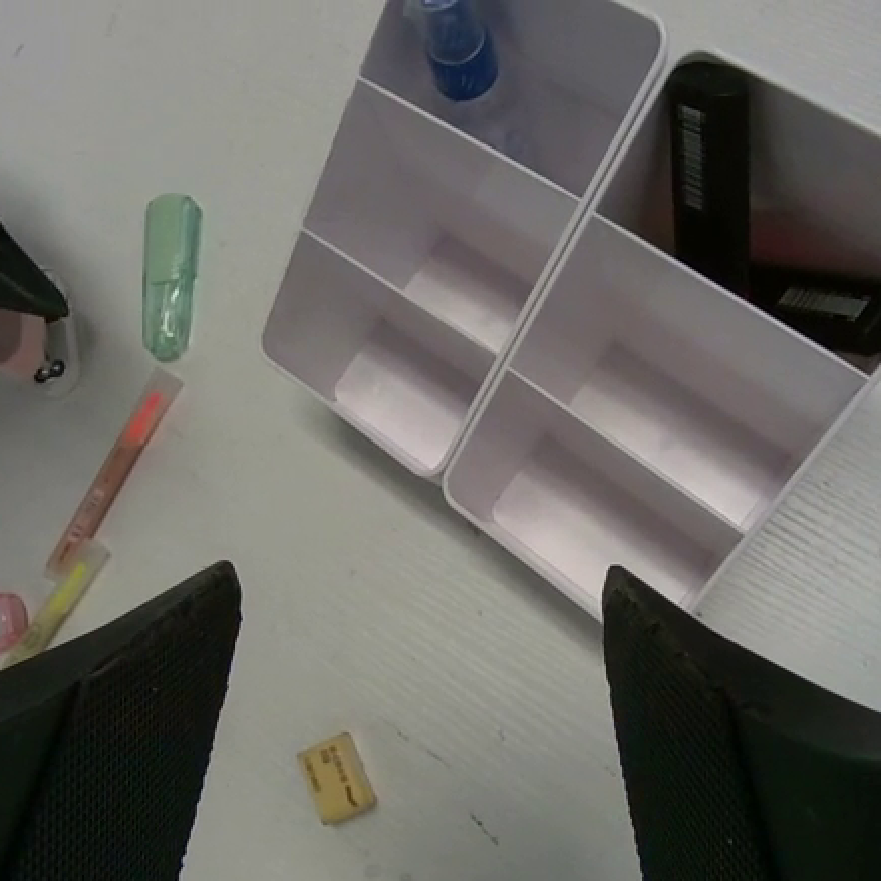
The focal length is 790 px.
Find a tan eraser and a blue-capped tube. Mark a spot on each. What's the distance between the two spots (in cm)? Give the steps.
Tan eraser: at (338, 777), depth ≈ 33.6 cm
Blue-capped tube: at (456, 51), depth ≈ 25.6 cm
Offset across the image ≈ 27.1 cm
Depth offset = 33.6 − 25.6 = 8.0 cm
Distance = √(offset across the image² + depth offset²) = √(27.1² + 8.0²) = 28.3 cm
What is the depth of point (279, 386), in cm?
38.4
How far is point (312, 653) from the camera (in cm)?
35.8
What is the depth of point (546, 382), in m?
0.302
